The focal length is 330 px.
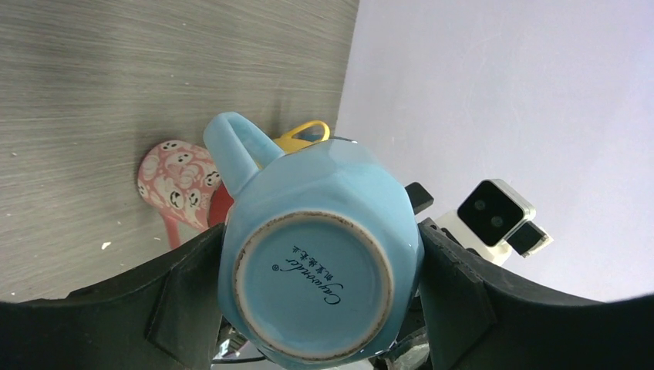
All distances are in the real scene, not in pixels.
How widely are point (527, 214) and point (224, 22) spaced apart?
0.39 m

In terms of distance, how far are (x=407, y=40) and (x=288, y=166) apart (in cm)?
65.9

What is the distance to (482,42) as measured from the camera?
2.021 feet

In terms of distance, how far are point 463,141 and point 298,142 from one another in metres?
0.34

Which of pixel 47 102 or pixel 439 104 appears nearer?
pixel 47 102

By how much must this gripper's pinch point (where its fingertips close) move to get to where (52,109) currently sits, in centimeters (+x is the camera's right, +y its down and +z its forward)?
(-23.4, -8.5, 13.4)

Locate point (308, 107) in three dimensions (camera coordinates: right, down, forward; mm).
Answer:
(-36, -154, 645)

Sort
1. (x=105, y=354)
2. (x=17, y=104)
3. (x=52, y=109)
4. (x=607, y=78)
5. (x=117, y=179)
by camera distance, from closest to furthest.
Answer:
(x=105, y=354)
(x=17, y=104)
(x=52, y=109)
(x=117, y=179)
(x=607, y=78)

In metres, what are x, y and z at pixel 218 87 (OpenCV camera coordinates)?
(-0.142, -0.131, 0.436)

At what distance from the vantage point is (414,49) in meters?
0.67

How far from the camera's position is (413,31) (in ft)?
2.18

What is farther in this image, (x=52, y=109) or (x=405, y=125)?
(x=405, y=125)

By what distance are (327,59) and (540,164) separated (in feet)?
1.47

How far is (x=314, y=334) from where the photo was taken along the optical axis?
10.4 centimetres

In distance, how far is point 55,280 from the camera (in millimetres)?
328

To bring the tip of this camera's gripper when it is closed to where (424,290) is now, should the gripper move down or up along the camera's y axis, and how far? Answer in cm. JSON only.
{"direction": "down", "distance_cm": 1.8}

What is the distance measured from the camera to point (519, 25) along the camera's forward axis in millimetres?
584

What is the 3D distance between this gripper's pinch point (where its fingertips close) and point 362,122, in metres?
0.63

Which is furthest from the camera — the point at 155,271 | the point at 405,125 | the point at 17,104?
the point at 405,125

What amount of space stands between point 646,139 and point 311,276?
2.281 ft

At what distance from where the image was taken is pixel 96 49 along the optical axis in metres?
0.30

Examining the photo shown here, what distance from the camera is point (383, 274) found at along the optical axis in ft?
0.32

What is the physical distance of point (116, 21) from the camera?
30.6 centimetres

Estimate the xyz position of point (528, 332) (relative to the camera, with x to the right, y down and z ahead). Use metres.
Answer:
(0.035, 0.025, 0.057)

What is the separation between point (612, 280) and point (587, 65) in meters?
0.39

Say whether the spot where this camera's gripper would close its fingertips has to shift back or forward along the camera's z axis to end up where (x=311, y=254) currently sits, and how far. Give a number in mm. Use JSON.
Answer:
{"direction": "back", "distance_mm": 52}

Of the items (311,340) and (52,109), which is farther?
(52,109)
